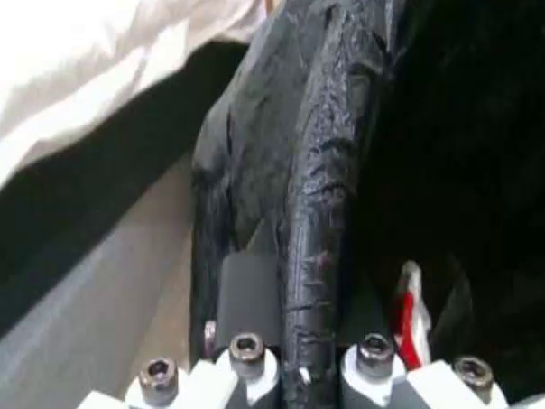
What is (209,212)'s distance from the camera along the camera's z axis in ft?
0.555

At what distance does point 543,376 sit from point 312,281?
0.178m

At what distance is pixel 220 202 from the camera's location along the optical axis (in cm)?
16.4

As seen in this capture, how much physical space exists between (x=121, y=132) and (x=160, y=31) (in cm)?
10.0

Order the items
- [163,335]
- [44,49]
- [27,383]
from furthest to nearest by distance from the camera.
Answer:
[163,335] > [27,383] > [44,49]

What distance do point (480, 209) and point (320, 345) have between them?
0.155 meters

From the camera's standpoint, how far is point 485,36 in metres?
0.169

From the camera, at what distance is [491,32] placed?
0.168 m

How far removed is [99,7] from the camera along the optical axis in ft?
1.341

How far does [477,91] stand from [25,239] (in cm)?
40.1

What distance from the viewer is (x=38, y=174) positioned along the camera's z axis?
416mm

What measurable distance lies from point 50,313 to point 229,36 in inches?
16.14

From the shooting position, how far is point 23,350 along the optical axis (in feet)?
1.340

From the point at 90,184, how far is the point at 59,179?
0.161 ft

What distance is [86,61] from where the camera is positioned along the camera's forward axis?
40.3cm

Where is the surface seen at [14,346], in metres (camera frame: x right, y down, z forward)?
(-0.249, 0.102, 0.406)

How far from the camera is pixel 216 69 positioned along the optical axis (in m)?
0.715

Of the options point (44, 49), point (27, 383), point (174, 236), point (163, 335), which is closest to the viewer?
point (44, 49)

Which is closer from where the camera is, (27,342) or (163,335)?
(27,342)

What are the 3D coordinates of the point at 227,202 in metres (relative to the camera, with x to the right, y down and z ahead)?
(-0.016, 0.000, 0.159)

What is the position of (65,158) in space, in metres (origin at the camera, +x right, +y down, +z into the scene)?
(-0.214, -0.036, 0.446)

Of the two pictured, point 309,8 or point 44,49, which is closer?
point 309,8
